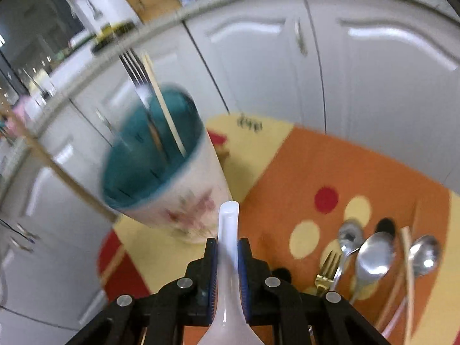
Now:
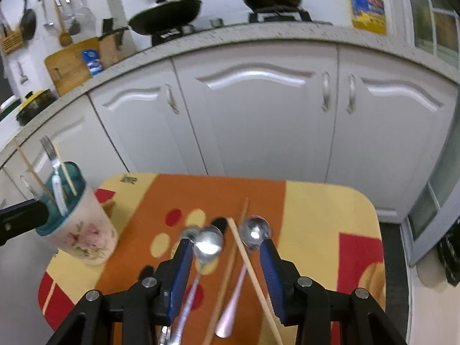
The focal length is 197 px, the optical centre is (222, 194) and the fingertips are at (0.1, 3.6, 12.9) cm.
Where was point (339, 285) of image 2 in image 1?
out of view
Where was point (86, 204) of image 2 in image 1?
[201, 162]
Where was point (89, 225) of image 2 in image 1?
[200, 196]
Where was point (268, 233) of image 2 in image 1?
[438, 263]
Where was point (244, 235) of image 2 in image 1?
[418, 262]
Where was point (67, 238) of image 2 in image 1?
[159, 216]
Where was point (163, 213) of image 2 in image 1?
[310, 190]
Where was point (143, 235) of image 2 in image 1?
[279, 216]
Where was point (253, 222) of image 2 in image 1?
[429, 245]
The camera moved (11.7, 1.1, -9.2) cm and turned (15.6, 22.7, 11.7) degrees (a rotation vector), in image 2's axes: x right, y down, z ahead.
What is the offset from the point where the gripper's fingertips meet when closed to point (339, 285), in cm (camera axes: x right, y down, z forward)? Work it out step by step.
Match in image 1: out of view, so can't triangulate
Depth ≈ 18.7 cm
Right of the camera ≈ 13.9 cm
Down from the camera ≈ 10.9 cm
Offset = (right, down, depth) - fingertips = (13.9, 10.9, 18.7) - (0.1, 3.6, 12.9) = (13.8, 7.3, 5.8) cm
Between the fingers? no
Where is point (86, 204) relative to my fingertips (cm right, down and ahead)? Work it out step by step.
Match in image 1: (201, 162)
Lens distortion: too large to triangulate
Depth ≈ 22.9 cm
Right of the camera ≈ -19.2 cm
Down from the camera ≈ 1.4 cm
Offset = (right, down, depth) - fingertips = (-19.2, 1.4, 22.9) - (0.1, 3.6, 12.9) = (-19.3, -2.2, 10.0) cm
Between the fingers? no
